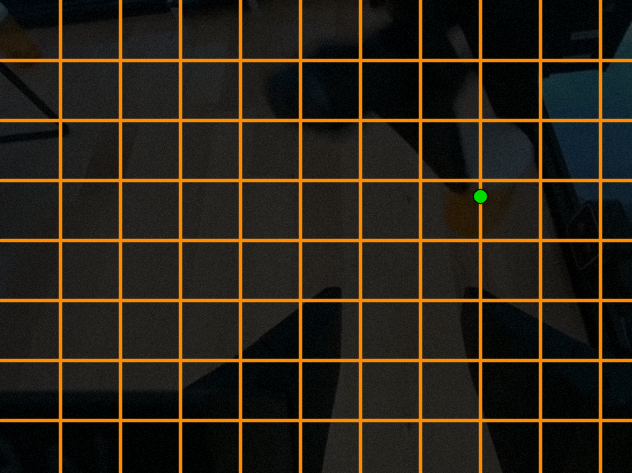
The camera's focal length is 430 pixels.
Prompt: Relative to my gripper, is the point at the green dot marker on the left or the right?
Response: right

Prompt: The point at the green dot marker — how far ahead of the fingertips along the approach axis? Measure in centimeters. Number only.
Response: 12.8

